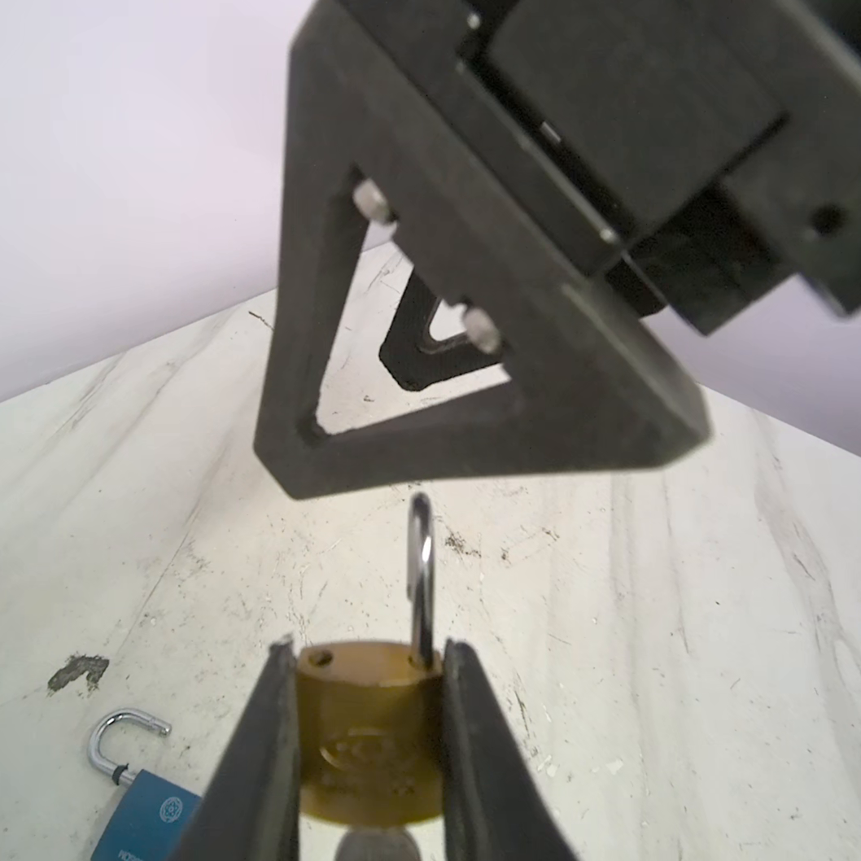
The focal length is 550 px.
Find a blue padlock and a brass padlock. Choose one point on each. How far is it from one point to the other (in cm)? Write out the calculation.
Blue padlock: pixel (153, 813), depth ~ 26.3 cm
Brass padlock: pixel (369, 688), depth ~ 8.0 cm
Offset in the image plane ~ 18.8 cm
Depth offset = 26.3 - 8.0 = 18.3 cm
Total distance = sqrt(offset in the image plane**2 + depth offset**2) = sqrt(18.8**2 + 18.3**2) = 26.2 cm
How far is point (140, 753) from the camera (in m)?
0.293
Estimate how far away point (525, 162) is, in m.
0.061
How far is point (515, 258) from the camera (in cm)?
6.3
